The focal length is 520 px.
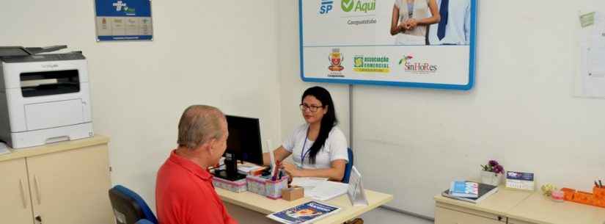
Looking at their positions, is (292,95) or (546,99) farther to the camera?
(292,95)

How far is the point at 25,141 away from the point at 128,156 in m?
0.91

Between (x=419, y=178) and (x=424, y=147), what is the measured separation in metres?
0.22

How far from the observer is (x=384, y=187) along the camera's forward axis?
3809 mm

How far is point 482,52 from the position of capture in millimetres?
3160

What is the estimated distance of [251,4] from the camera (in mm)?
4145

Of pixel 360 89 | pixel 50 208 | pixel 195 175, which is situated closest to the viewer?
pixel 195 175

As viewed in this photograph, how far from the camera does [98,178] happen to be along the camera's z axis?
9.28 ft

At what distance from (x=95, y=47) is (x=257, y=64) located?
1.39m

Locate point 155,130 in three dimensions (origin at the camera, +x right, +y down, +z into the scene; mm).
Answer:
(-1028, 128, 3613)

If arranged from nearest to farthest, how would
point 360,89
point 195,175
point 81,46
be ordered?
point 195,175, point 81,46, point 360,89

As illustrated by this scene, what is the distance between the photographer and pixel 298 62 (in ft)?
14.0

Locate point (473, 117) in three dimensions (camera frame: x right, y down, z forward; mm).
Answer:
(1076, 32, 3264)

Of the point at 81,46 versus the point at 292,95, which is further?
the point at 292,95

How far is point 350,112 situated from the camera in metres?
3.92

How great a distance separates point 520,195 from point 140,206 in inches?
80.3

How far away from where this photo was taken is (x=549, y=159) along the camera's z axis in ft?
9.82

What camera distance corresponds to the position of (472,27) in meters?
3.11

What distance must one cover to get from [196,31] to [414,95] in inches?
64.1

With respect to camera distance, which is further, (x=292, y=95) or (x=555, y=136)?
(x=292, y=95)

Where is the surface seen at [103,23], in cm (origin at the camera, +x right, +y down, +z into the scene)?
(-124, -55, 324)

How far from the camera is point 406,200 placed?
367 centimetres

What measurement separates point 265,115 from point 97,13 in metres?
1.64
